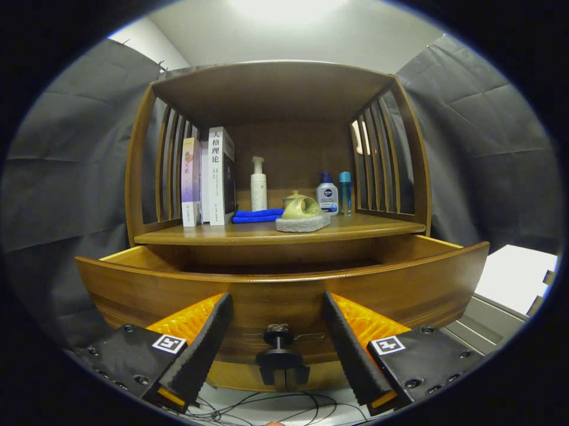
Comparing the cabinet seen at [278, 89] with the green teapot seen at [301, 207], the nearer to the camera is the green teapot.
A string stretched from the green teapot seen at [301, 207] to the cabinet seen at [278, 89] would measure 351 mm.
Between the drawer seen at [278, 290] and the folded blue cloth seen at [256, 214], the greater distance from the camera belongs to the folded blue cloth.
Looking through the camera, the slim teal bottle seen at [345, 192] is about 557 mm away.
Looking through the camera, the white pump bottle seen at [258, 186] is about 525 mm away.
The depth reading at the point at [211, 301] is 122 mm.
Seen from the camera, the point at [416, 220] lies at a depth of 316 mm.
